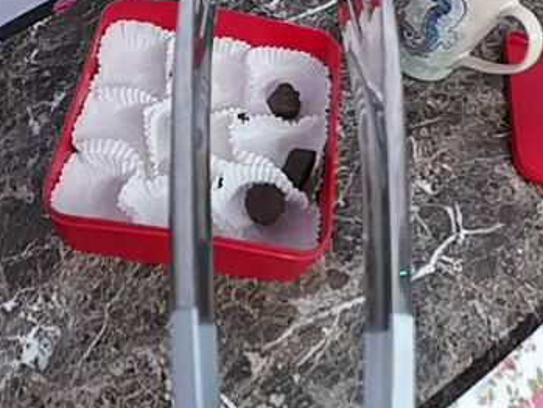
From where this photo was taken, how far away is the point at [259, 282]? Roughly is fine. Answer in a sentence.
The range from the camera to the point at [259, 282] is 370 millimeters.
Compute the norm of the vector from the point at [143, 52] to the point at [456, 159]. Roughly is fine. Answer in a sentence.
The Euclidean distance from the point at [143, 52] to the point at [456, 159] measures 275 millimeters.
I'd like the distance from the camera to the point at [483, 379]. Roughly is fine. Answer in a sentence.
The point at [483, 379] lies at roughly 353 millimeters from the camera.
How far is the point at [165, 52] from where the picture was taken? Roughly is fine. Answer in a sentence.
The range from the camera to the point at [165, 52] is 404 millimeters.
Can you tell how far the point at [503, 302] is from the camera? Roughly is fine. Answer in a sentence.
The estimated depth of the point at [503, 302] from the camera is 399 millimeters.
What's the distance to the point at [456, 159] from the camera position? Roughly is fine. Answer in a sentence.
The point at [456, 159] has a depth from the camera of 445 millimeters.
Is the point at [358, 190] in excess of 900 millimeters from the lens? Reply YES or NO.
NO
